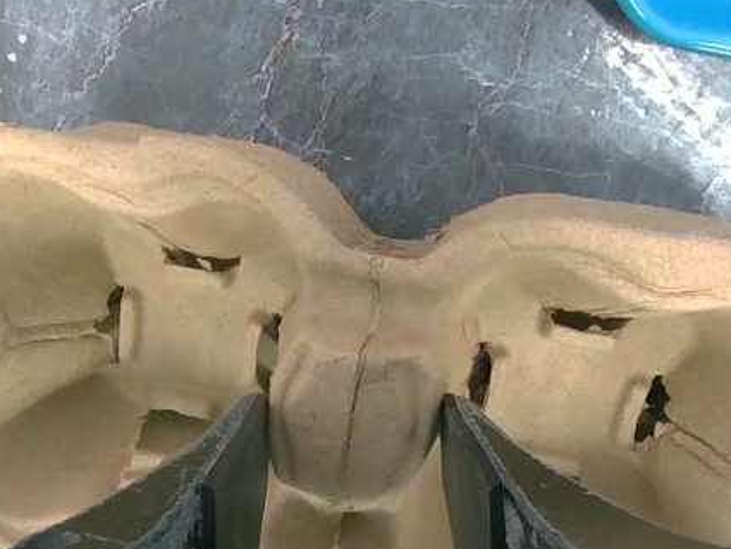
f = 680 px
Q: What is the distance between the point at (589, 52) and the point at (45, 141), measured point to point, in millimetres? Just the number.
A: 136
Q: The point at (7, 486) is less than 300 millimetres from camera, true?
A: yes
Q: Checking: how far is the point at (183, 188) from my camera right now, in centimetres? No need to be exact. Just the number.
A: 14
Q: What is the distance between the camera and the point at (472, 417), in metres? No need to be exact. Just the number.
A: 0.12
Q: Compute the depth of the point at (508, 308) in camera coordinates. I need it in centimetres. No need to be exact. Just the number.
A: 16
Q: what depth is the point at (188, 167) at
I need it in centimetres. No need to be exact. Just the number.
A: 13
